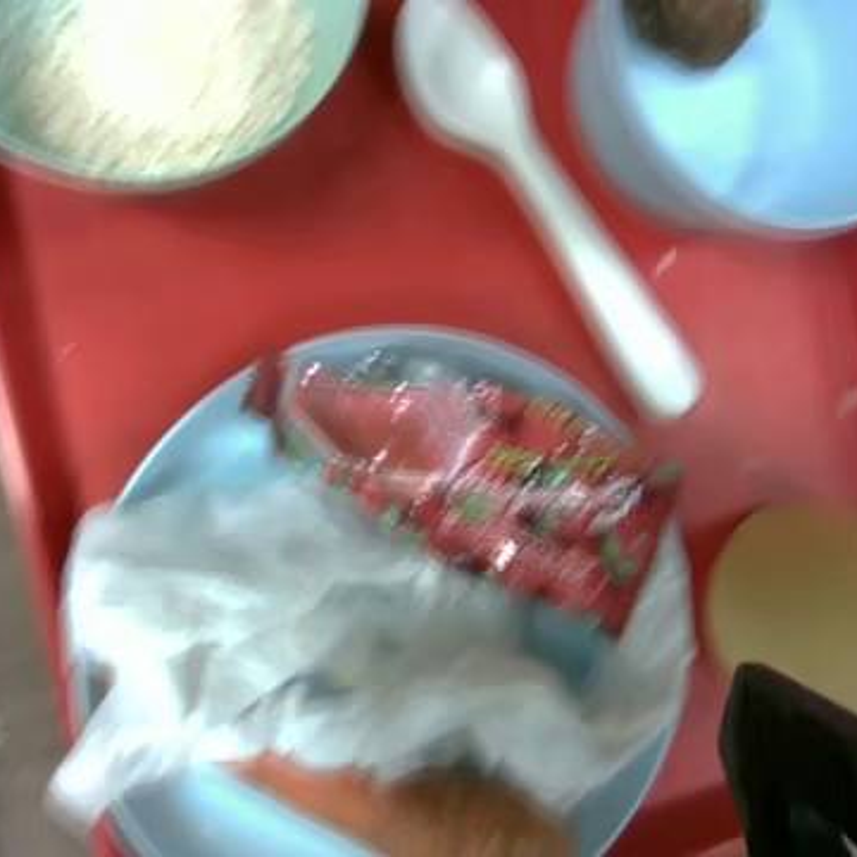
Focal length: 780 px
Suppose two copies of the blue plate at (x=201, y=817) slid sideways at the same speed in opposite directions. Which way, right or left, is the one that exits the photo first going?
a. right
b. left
b
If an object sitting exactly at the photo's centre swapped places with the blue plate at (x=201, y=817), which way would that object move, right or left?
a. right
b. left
b
